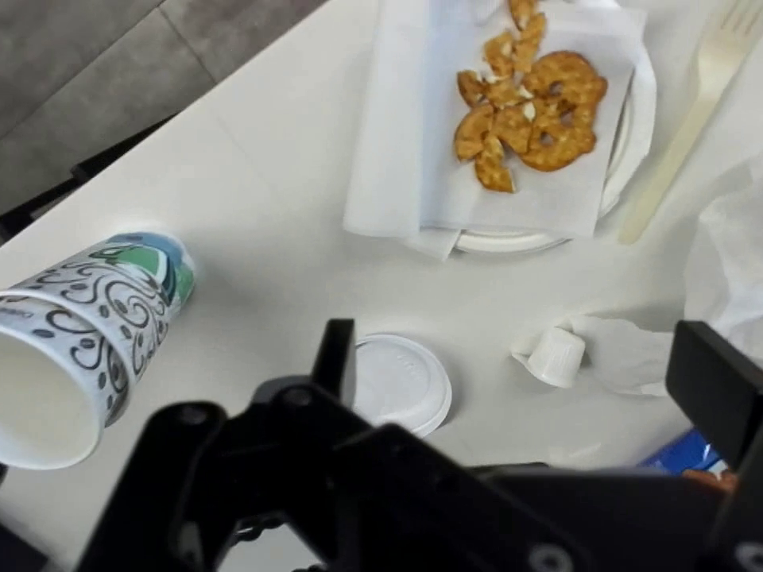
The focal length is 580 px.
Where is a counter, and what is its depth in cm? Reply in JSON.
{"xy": [271, 206], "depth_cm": 36.2}
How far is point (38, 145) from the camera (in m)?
1.30
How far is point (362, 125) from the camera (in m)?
0.30
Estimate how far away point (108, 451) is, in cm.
48.0
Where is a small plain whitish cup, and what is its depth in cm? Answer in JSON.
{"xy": [556, 355], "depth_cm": 37.6}
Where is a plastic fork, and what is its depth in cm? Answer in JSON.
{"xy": [696, 111], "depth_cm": 31.1}
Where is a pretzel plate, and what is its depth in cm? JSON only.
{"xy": [628, 158], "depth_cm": 31.8}
